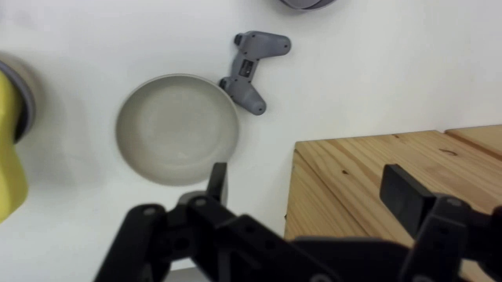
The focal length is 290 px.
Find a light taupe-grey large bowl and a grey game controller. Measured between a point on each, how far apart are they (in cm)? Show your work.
Light taupe-grey large bowl: pixel (177, 129), depth ≈ 54.7 cm
Grey game controller: pixel (260, 45), depth ≈ 49.6 cm
Gap across the image ≈ 21.3 cm
Depth gap = 54.7 - 49.6 = 5.1 cm
Total distance = √(gap across the image² + depth gap²) = √(21.3² + 5.1²) = 21.9 cm
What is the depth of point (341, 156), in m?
0.58
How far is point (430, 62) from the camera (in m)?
0.64
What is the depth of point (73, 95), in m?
0.49
